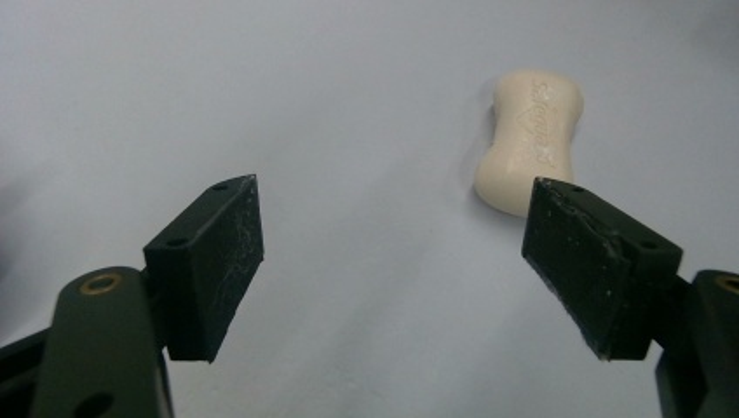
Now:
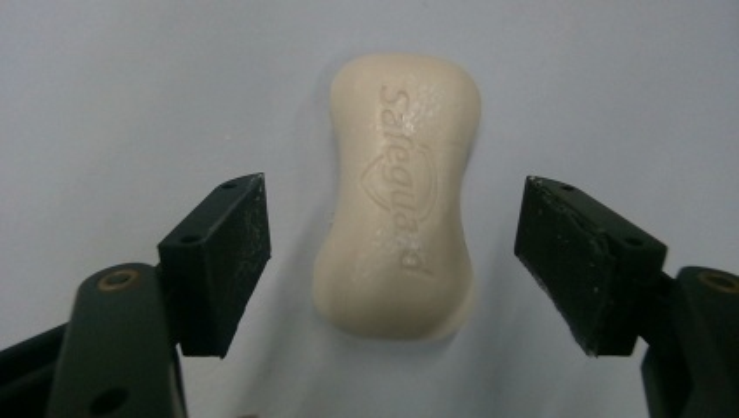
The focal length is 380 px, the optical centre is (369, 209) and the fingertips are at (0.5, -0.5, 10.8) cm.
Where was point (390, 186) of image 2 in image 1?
[533, 123]
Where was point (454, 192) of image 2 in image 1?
[568, 136]
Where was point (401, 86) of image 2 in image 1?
[543, 80]
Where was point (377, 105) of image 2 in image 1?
[529, 86]
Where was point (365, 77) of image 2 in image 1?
[522, 74]
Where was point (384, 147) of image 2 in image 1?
[532, 106]
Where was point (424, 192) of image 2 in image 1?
[552, 129]
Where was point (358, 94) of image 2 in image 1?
[518, 81]
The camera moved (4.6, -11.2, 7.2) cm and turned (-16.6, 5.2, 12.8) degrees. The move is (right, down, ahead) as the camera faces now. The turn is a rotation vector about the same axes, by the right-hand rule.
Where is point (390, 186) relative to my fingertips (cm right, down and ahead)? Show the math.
Same point in image 1: (533, 123)
Lens distortion: small
Corrected for the turn = (533, 123) rotated by (16.6, -5.2, -12.8) degrees = (474, -34)
Parallax in y = -34 - 186 = -220 px
Pixels from centre = -34 - 209 = -243 px
Depth = (focal length × move down - pixels from centre × move ahead) / parallax = (380 × (-11.2) - (-243) × 7.2) / (-220) = (-4256 - (-1749.6)) / (-220) = -2506.4 / (-220) = 11.4 cm
Right of the camera = (x - centre x) × depth / focal length = (390 - 369) × 11.4 / 380 = 0.6 cm
Down from the camera = (y - centre y) × depth / focal length = (186 - 209) × 11.4 / 380 = -0.7 cm
Offset = (right, down, depth) - fingertips = (0.6, -0.7, 11.4) - (0.5, -0.5, 10.8) = (0.1, -0.2, 0.6) cm
Is that point where the fingertips would close? maybe
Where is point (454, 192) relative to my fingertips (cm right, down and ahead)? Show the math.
Same point in image 1: (568, 136)
Lens distortion: small
Corrected for the turn = (568, 136) rotated by (16.6, -5.2, -12.8) degrees = (512, -26)
Parallax in y = -26 - 192 = -218 px
Pixels from centre = -26 - 209 = -235 px
Depth = (focal length × move down - pixels from centre × move ahead) / parallax = (380 × (-11.2) - (-235) × 7.2) / (-218) = (-4256 - (-1692)) / (-218) = -2564 / (-218) = 11.8 cm
Right of the camera = (x - centre x) × depth / focal length = (454 - 369) × 11.8 / 380 = 2.6 cm
Down from the camera = (y - centre y) × depth / focal length = (192 - 209) × 11.8 / 380 = -0.5 cm
Offset = (right, down, depth) - fingertips = (2.6, -0.5, 11.8) - (0.5, -0.5, 10.8) = (2.1, 0.0, 1.0) cm
Is that point where the fingertips would close? maybe
